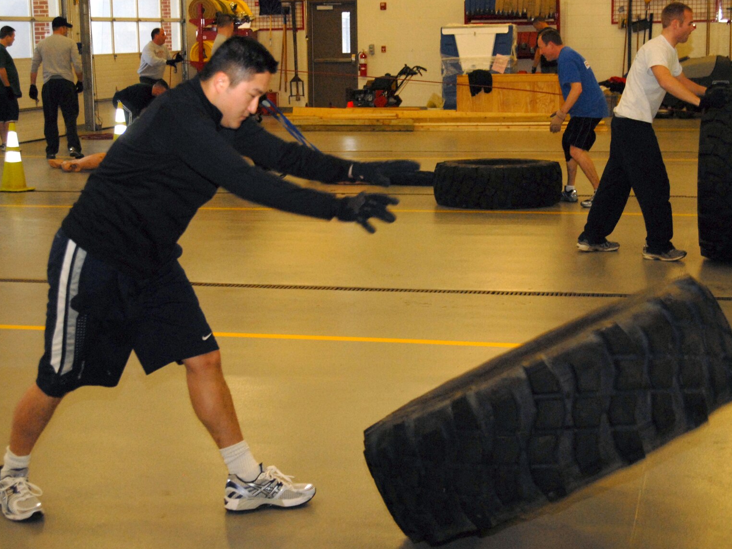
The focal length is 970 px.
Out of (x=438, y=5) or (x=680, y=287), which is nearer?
(x=680, y=287)

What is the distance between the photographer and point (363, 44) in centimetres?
2151

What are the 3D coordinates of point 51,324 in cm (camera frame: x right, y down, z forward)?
(-96, 15, 293)

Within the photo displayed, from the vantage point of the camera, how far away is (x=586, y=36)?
20519 mm

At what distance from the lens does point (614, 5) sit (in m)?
20.3

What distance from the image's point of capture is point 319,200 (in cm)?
264

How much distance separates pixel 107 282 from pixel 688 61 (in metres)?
16.7

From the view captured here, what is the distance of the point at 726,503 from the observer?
10.3 ft

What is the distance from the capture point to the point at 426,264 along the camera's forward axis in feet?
22.4

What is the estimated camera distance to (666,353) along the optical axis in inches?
99.2

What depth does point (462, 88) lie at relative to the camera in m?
17.9

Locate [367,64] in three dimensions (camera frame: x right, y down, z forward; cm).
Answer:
(2, -467, 2167)

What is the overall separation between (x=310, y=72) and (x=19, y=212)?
1302 centimetres

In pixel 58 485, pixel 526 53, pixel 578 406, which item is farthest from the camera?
pixel 526 53

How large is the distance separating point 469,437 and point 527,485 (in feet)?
0.63

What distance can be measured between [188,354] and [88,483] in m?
0.71

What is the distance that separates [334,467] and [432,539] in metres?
0.77

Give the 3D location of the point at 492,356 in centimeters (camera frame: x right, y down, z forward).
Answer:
(61, 39, 470)

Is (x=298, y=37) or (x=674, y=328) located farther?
(x=298, y=37)

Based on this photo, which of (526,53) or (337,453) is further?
(526,53)

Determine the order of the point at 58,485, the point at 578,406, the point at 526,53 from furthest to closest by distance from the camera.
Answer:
the point at 526,53 → the point at 58,485 → the point at 578,406

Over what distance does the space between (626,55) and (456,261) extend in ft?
47.8

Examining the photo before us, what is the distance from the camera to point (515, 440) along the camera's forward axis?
252 cm
